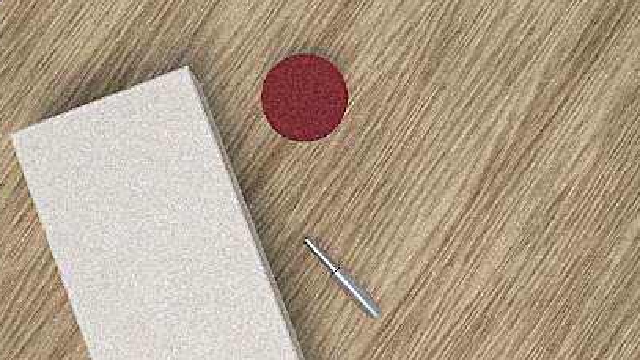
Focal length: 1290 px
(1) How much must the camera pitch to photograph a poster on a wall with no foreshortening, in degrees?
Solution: approximately 88 deg
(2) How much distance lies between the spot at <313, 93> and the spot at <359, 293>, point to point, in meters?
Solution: approximately 0.082 m
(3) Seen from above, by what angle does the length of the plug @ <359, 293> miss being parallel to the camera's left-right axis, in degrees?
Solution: approximately 47 deg
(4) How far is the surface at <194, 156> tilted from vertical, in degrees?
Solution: approximately 90 deg
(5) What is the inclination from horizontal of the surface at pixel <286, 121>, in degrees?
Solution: approximately 1 deg
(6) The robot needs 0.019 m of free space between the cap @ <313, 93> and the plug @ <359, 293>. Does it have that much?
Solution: yes
